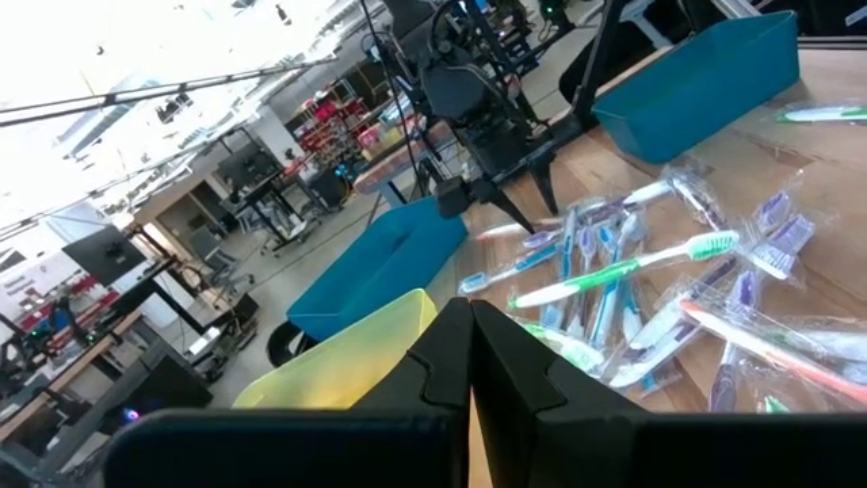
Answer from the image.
### Compute the up-down displacement of the yellow bin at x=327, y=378 from the gripper's pointing axis in the end effector's frame. Use mm.
257 down

